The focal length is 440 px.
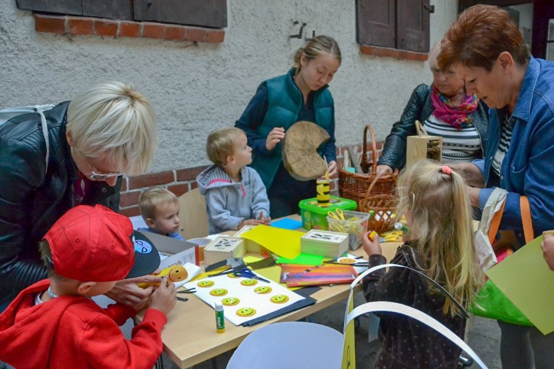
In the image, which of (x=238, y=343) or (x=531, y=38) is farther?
(x=531, y=38)

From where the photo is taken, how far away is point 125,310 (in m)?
1.50

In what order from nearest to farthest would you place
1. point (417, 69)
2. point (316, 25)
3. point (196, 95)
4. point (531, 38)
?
1. point (196, 95)
2. point (316, 25)
3. point (417, 69)
4. point (531, 38)

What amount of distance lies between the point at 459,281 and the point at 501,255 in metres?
0.36

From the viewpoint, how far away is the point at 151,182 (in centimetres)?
299

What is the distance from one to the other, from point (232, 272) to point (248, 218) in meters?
0.87

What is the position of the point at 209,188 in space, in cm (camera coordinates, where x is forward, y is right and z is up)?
(253, -39, -2)

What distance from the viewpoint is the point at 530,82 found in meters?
1.55

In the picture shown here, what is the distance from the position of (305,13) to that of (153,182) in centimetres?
204

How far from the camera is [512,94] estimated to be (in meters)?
1.63

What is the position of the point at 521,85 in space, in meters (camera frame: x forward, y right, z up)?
(1.59, 0.88, 0.36)

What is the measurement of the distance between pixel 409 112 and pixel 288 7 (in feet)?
4.84

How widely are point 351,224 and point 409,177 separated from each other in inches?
20.6

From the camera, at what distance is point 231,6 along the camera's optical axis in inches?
130

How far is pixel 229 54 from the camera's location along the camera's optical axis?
11.0 feet

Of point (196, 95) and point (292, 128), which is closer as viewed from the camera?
point (292, 128)

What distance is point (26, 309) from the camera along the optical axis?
1250 mm

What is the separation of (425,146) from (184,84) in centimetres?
171

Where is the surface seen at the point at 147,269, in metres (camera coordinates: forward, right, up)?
(1.45, -0.42, -0.28)

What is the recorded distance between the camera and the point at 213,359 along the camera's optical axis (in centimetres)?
183

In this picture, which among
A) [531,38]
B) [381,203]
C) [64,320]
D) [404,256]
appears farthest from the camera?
[531,38]

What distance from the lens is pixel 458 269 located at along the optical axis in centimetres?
145
